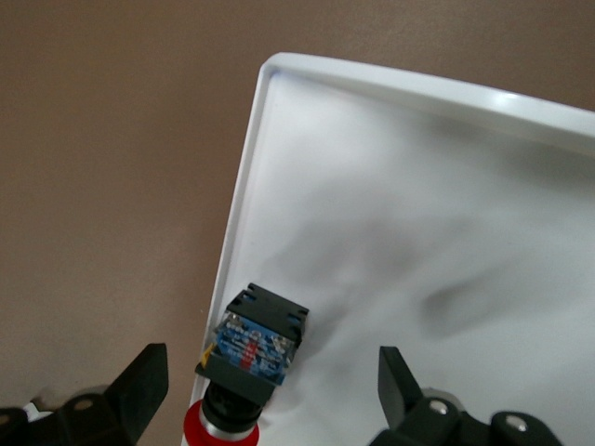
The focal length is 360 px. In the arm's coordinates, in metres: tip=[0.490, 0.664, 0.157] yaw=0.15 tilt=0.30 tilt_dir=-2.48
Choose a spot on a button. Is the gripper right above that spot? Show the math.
Button: at (251, 348)
Going straight down, the gripper lands at: (276, 355)
Error right in the picture ≈ -0.009 m
Error up in the picture ≈ 0.008 m
Picture right, in the arm's axes = (cos(yaw), sin(yaw)) = (cos(0.15), sin(0.15)) = (0.989, 0.149)
Picture up, in the arm's axes = (-sin(yaw), cos(yaw)) = (-0.149, 0.989)
Move = error right * picture right + error up * picture up = -0.009 * (0.989, 0.149) + 0.008 * (-0.149, 0.989) = (-0.010, 0.007) m
Target = tip + move = (0.490, 0.664) + (-0.010, 0.007) = (0.480, 0.671) m
Length of the move = sqrt((-0.010)^2 + 0.007^2) = 0.012 m
Lined up (within 0.02 m)? 0.012 < 0.02, so yes
